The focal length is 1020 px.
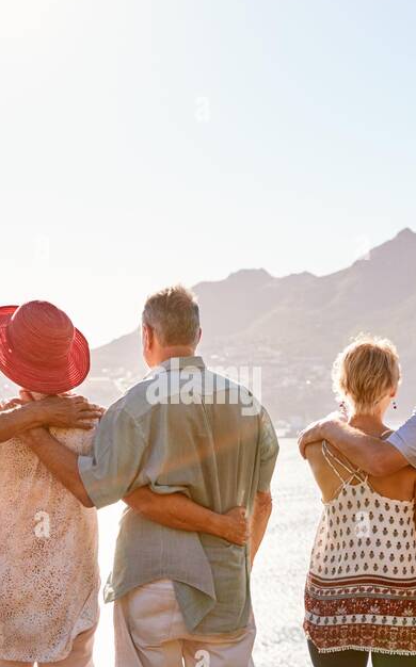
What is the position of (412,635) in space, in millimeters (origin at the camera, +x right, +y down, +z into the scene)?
(794, 1174, 3867)

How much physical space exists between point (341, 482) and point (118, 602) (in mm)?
1021

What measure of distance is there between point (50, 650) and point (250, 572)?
0.84m

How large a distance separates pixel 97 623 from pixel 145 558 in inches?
14.4

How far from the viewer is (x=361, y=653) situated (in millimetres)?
3906

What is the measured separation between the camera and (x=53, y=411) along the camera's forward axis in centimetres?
391

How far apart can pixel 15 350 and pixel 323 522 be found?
4.80 feet

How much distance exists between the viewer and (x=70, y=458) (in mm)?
3883

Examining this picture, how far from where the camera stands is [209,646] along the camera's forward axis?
391cm

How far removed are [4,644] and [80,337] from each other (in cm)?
132

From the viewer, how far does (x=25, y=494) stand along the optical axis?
3945 millimetres

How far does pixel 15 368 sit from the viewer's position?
402 centimetres

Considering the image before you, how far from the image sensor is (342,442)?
4037mm

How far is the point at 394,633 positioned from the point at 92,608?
3.86 feet

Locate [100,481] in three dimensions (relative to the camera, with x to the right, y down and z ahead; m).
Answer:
(-0.40, 0.56, 3.80)

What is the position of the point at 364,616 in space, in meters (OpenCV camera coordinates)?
(0.61, 1.11, 3.90)

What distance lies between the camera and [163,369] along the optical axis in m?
4.00

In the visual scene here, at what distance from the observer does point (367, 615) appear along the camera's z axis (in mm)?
3899
